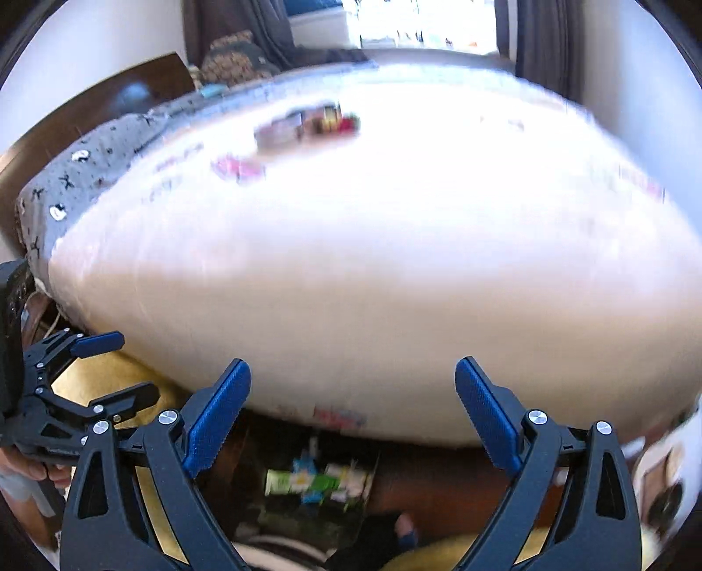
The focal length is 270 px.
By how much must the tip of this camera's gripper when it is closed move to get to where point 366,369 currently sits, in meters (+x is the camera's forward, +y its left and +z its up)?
(0.031, -0.009, -0.013)

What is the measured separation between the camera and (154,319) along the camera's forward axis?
0.665ft

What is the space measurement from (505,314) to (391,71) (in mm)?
994

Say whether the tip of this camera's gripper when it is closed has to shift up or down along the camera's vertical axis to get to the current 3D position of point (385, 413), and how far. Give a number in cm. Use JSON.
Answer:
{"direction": "down", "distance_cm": 5.7}

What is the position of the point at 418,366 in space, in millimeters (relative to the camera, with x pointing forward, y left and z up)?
(149, -39, -45)

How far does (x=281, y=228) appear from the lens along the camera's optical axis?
7.37 inches

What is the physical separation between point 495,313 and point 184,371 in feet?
0.956

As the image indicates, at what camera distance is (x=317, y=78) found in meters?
0.783

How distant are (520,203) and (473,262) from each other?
81 mm

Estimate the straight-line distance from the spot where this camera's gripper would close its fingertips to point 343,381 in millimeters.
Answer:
48

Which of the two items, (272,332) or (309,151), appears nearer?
(272,332)

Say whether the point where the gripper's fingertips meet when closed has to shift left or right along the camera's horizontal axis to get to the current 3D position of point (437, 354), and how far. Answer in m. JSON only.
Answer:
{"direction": "right", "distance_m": 0.048}

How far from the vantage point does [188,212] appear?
23.6cm

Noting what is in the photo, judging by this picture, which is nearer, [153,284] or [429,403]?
[429,403]

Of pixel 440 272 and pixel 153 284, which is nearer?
pixel 440 272

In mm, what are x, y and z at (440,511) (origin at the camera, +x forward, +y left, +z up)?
(368, -174, -430)

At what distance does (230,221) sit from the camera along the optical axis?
0.679ft

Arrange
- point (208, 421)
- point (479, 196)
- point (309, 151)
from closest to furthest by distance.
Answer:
point (208, 421) < point (479, 196) < point (309, 151)

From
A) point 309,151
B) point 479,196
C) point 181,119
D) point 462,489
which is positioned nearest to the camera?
point 479,196

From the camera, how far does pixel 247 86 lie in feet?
3.965

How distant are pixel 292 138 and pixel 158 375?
469mm

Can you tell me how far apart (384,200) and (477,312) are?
104 mm

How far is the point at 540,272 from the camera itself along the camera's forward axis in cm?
13.3

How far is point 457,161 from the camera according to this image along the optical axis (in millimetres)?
219

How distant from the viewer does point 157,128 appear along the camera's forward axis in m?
0.745

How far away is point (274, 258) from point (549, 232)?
19.1 centimetres

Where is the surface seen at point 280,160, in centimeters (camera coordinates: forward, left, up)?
(27.6, 7.9, 14.7)
